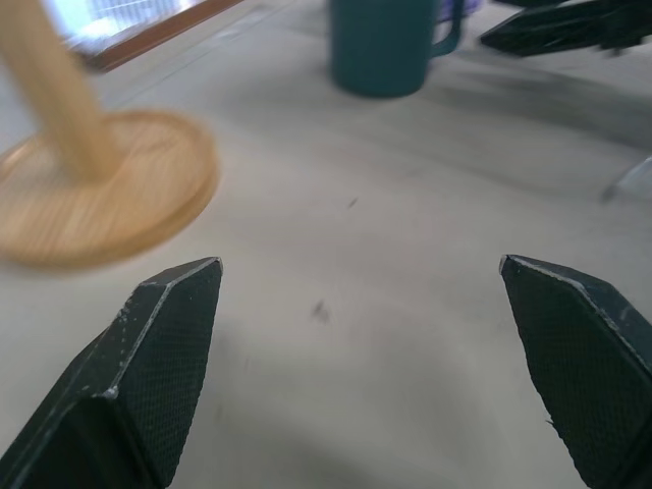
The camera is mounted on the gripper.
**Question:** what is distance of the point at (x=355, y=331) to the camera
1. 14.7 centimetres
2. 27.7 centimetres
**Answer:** 1

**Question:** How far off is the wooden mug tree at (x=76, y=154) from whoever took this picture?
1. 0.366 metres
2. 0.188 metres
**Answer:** 2

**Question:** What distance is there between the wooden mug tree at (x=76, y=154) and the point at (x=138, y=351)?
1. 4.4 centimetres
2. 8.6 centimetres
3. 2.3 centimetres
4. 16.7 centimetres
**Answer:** 4

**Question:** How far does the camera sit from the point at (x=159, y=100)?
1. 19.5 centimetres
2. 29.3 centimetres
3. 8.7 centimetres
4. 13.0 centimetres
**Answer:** 2

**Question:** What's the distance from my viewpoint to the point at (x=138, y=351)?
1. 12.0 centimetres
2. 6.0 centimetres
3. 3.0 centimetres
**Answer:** 2

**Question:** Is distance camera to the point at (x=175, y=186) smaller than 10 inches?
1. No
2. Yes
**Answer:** 2

